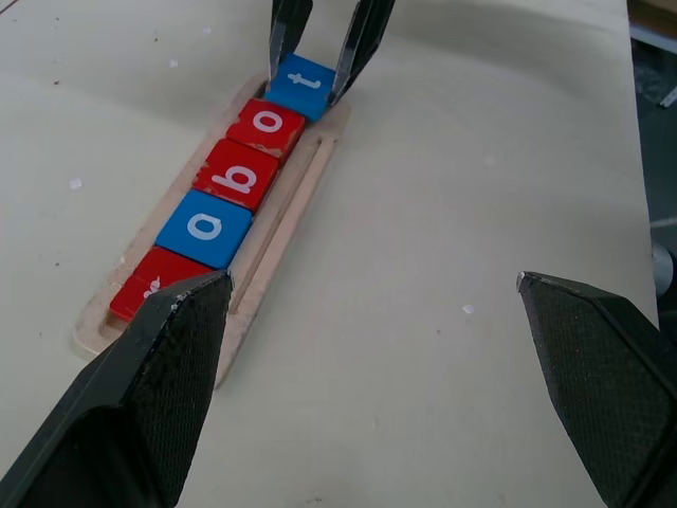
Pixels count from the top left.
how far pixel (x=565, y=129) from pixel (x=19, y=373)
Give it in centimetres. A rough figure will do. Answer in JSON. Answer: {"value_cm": 30}
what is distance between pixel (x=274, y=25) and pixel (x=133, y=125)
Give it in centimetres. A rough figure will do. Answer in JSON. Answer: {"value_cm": 9}
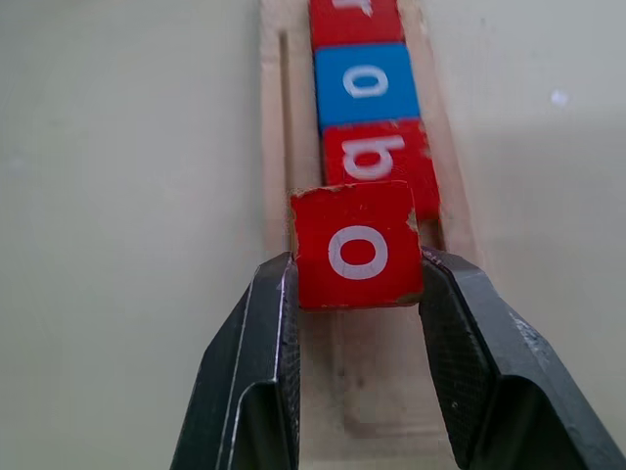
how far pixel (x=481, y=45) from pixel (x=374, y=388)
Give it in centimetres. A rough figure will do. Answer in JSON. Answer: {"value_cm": 13}
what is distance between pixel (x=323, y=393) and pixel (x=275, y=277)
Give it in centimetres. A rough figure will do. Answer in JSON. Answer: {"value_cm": 4}
